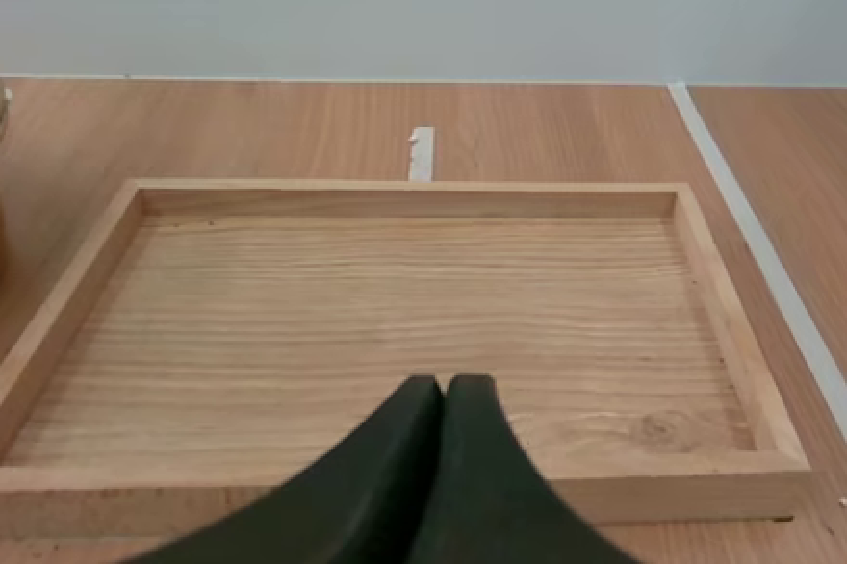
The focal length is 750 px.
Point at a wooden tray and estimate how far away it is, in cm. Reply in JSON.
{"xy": [230, 322], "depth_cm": 28.8}
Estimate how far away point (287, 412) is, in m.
0.256
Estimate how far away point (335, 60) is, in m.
0.470
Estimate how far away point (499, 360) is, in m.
0.281
